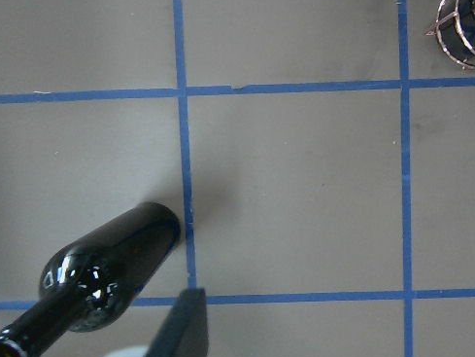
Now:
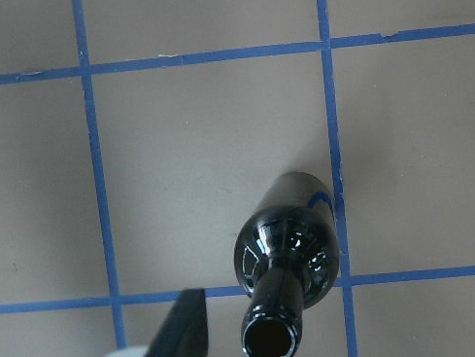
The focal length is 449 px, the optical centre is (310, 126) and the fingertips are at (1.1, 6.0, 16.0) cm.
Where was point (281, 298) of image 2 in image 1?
[34, 325]
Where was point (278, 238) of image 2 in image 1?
[77, 268]
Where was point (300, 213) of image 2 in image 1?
[106, 250]
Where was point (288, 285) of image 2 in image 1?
[54, 312]
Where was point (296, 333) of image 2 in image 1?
[29, 355]
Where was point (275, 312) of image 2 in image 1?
[16, 337]
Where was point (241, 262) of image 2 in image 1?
[41, 283]
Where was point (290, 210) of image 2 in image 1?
[98, 247]
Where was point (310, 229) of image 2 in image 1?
[108, 264]
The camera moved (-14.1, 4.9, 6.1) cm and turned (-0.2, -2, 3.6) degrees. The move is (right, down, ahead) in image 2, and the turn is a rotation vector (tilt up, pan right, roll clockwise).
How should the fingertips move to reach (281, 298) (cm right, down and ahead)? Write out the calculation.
In image 1: (34, 325)
Lens distortion: small
Without the rotation = (34, 325) rotated by (0.2, 2, -3.6) degrees = (68, 335)
Parallax in x = 68 - 281 = -213 px
Pixels from centre = 68 - 310 = -242 px
Depth = (focal length × move right - pixels from centre × move ahead) / parallax = (449 × (-14.1) - (-242) × 6.1) / (-213) = (-6330.9 - (-1476.2)) / (-213) = -4854.7 / (-213) = 22.8 cm
Right of the camera = (x - centre x) × depth / focal length = (281 - 310) × 22.8 / 449 = -1.5 cm
Down from the camera = (y - centre y) × depth / focal length = (298 - 126) × 22.8 / 449 = 8.7 cm
Offset = (right, down, depth) - fingertips = (-1.5, 8.7, 22.8) - (1.1, 6.0, 16.0) = (-2.6, 2.7, 6.8) cm
Between the fingers? no
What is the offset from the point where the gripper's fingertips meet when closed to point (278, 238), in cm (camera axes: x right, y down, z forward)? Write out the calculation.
In image 1: (77, 268)
Lens distortion: small
Without the rotation = (77, 268) rotated by (0.2, 2, -3.6) degrees = (106, 278)
Parallax in x = 106 - 278 = -172 px
Pixels from centre = 106 - 310 = -204 px
Depth = (focal length × move right - pixels from centre × move ahead) / parallax = (449 × (-14.1) - (-204) × 6.1) / (-172) = (-6330.9 - (-1244.4)) / (-172) = -5086.5 / (-172) = 29.6 cm
Right of the camera = (x - centre x) × depth / focal length = (278 - 310) × 29.6 / 449 = -2.1 cm
Down from the camera = (y - centre y) × depth / focal length = (238 - 126) × 29.6 / 449 = 7.4 cm
Offset = (right, down, depth) - fingertips = (-2.1, 7.4, 29.6) - (1.1, 6.0, 16.0) = (-3.2, 1.4, 13.6) cm
Between the fingers? no
